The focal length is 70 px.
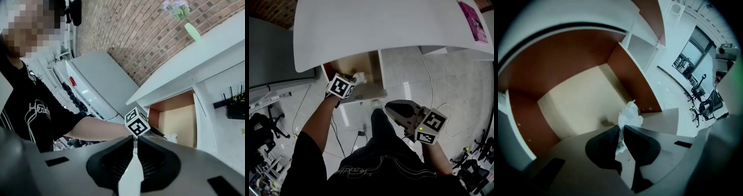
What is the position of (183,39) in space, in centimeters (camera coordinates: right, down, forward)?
(52.5, -54.2, 42.8)

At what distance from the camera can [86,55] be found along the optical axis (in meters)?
0.889

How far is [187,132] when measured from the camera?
254mm

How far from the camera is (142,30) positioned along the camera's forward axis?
620mm

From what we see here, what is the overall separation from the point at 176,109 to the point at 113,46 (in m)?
1.143

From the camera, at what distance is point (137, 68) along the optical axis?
3.226 ft

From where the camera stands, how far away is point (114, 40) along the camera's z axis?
2.963ft

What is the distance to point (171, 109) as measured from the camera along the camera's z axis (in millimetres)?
408

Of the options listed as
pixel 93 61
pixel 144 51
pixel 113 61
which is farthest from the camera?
pixel 113 61

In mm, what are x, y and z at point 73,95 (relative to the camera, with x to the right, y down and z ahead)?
(-1222, -61, 1727)

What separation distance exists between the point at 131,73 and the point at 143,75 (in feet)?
0.696

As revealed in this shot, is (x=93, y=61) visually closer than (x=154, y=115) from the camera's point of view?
No

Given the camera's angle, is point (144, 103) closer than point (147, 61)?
Yes

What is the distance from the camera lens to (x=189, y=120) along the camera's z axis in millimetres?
270

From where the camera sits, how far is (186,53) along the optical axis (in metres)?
0.270

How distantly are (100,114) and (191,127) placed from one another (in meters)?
1.224

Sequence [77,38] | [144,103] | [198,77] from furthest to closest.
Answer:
[77,38]
[144,103]
[198,77]

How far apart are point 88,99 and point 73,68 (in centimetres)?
48.5

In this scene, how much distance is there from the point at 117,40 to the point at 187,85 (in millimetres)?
1051

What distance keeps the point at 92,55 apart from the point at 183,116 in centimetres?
117.6

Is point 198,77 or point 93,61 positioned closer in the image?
point 198,77

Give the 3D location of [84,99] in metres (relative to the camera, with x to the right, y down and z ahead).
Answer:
(-0.645, 0.016, 1.231)

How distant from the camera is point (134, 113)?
25.3cm
